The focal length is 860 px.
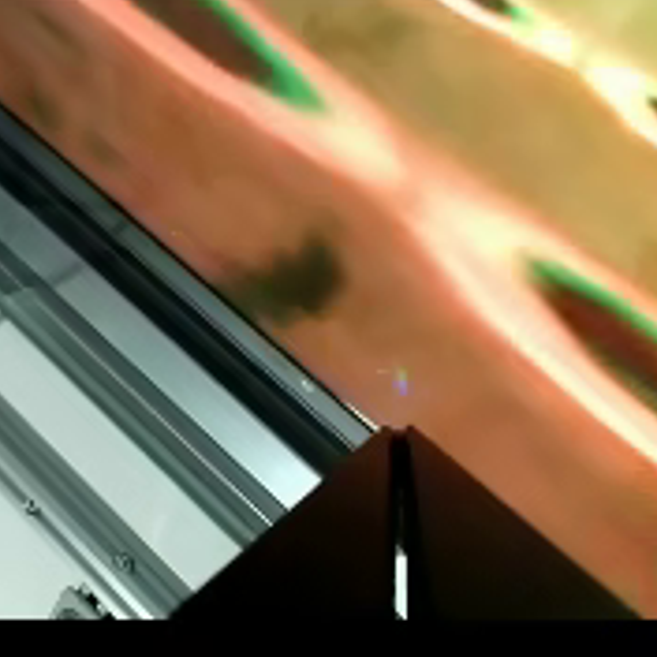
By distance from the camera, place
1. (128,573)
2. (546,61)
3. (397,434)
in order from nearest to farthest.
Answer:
(397,434)
(546,61)
(128,573)

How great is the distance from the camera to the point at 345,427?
0.32 m

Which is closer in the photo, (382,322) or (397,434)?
(397,434)

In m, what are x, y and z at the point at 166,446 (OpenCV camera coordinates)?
(-0.067, 0.049, 0.350)

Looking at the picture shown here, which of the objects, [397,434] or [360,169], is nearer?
[397,434]

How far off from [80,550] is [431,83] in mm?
252

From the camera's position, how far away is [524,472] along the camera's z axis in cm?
29.4

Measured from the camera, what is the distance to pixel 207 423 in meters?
0.34

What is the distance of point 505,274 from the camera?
0.927 feet

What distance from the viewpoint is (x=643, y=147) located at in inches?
10.29

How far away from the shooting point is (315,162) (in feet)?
0.99

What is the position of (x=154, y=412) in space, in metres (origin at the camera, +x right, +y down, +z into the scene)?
(-0.072, 0.035, 0.349)

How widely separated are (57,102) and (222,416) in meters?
0.14

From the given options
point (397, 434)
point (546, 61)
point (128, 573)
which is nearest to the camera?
point (397, 434)

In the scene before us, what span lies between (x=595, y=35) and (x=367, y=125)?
2.92 inches

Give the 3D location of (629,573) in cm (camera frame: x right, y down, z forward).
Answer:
(9.9, 8.1, 28.7)

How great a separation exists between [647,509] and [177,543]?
0.19 meters

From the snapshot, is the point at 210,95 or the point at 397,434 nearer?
the point at 397,434

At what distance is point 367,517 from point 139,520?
0.861 feet

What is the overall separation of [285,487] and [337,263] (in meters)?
0.09

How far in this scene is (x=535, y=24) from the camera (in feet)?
0.88

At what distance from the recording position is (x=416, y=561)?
0.14 metres

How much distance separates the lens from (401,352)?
0.30 m
